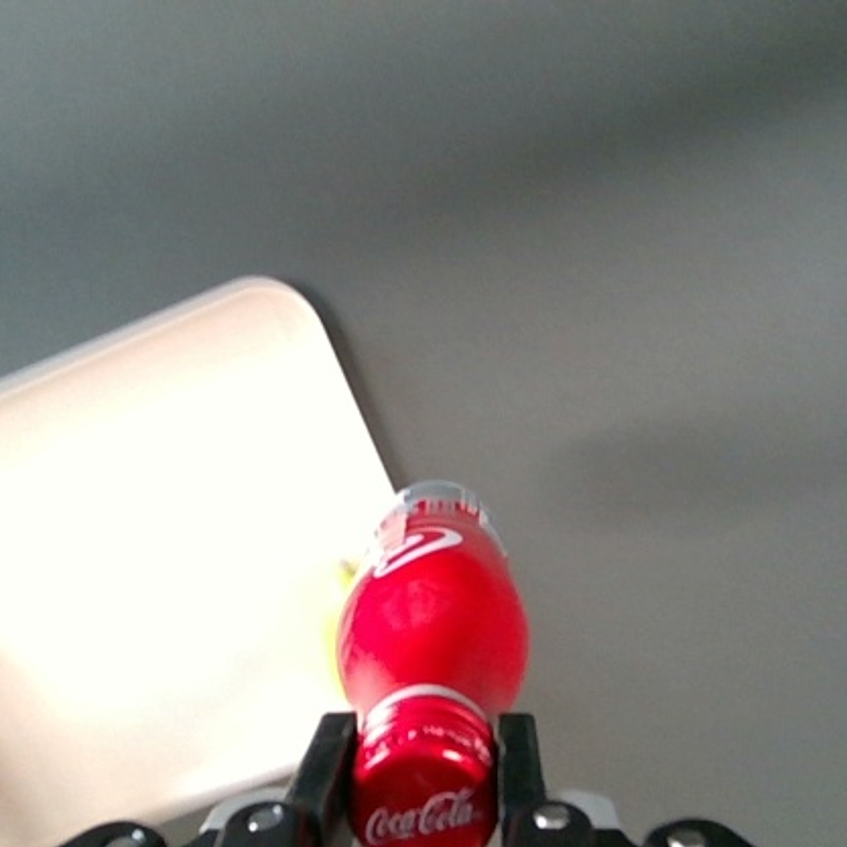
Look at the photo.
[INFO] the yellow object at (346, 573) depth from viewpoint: 44.0cm
